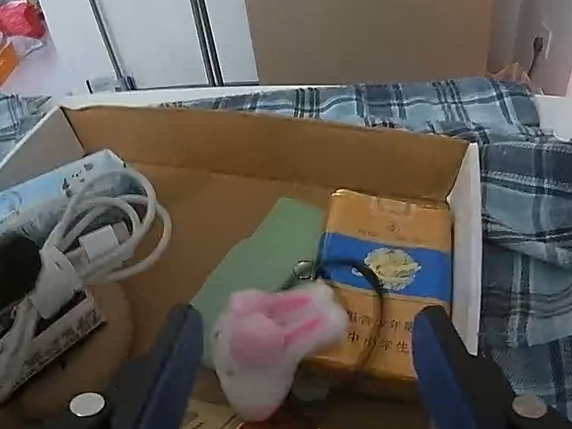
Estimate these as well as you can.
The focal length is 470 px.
Please tell me how long the small pink plush toy is. Use metres. -> 0.049
For this image, determine the depth of the small pink plush toy. Use metres. -> 0.146
